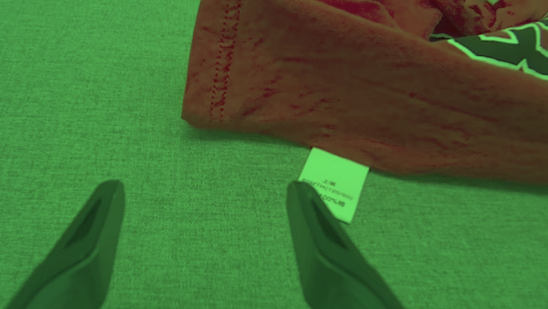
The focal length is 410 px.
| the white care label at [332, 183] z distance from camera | 7.1 in |
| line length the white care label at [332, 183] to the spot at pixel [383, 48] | 2.2 in |
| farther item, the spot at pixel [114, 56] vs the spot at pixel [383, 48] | the spot at pixel [114, 56] |
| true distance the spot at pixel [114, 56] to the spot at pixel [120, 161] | 3.1 in |
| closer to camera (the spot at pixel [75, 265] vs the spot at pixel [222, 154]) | the spot at pixel [75, 265] |
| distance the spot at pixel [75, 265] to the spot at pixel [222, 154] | 4.5 in |
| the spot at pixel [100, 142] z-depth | 6.8 in |
